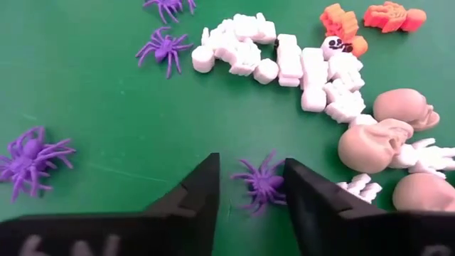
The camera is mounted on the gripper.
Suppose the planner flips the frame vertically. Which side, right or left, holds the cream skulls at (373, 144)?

Right.

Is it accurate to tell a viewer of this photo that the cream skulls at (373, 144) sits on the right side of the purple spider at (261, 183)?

Yes.

